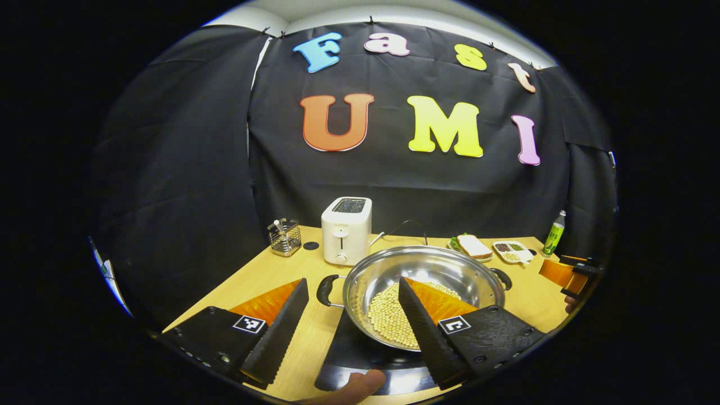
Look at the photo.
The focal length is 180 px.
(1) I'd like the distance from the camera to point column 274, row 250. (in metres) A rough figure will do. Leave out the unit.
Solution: 0.48
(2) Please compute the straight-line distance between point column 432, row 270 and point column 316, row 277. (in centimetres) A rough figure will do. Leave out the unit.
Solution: 27
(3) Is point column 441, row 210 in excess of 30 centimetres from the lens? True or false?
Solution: True.
